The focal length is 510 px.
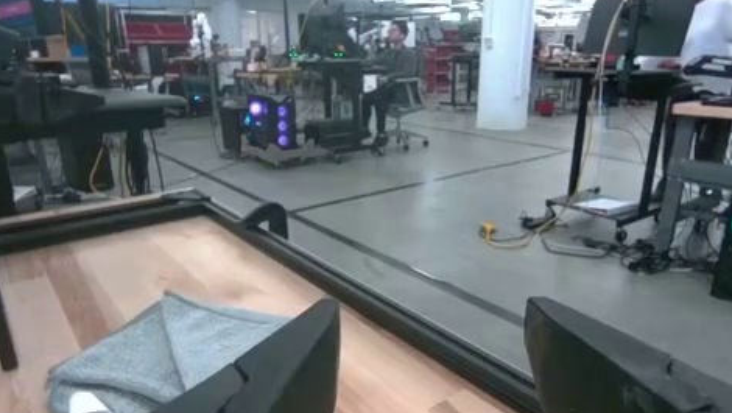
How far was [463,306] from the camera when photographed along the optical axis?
2216 mm

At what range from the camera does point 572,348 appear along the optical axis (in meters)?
0.081

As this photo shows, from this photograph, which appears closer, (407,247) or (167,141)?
(407,247)

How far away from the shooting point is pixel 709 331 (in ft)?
6.504

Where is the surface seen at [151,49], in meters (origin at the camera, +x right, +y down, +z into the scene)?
(-1.923, -1.413, 4.678)

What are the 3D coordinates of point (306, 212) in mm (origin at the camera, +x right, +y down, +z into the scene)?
(-406, 45, 3495)

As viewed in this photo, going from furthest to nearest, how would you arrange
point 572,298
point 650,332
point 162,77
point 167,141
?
point 167,141 → point 162,77 → point 572,298 → point 650,332

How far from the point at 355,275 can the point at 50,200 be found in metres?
2.223

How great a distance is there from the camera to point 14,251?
0.658 meters

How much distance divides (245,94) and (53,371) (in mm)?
4586

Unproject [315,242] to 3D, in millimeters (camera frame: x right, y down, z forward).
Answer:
(-293, 212, 2981)

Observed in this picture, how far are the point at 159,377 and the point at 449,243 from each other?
2.642 m

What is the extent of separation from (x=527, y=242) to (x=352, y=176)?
5.961 feet

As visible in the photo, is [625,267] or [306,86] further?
[306,86]

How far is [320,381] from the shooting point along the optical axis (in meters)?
0.083

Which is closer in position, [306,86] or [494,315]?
[494,315]

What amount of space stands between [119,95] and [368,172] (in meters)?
3.349

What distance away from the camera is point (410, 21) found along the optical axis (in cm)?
520.7

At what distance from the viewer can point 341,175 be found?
441.4cm

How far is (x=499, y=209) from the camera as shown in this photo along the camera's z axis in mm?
3532

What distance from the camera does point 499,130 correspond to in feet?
18.297

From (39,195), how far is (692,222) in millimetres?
4009

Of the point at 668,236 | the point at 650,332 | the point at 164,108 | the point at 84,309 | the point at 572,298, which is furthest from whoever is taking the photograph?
the point at 668,236
